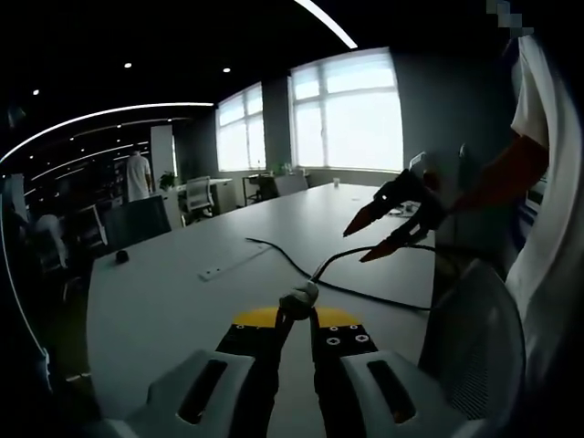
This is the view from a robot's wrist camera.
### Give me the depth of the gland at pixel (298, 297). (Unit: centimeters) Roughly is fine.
I'd say 12 cm.

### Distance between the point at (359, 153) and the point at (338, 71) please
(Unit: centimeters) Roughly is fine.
Approximately 138 cm.

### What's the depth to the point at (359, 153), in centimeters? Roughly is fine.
The camera is 248 cm from the point at (359, 153).

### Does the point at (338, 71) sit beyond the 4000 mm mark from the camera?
Nope

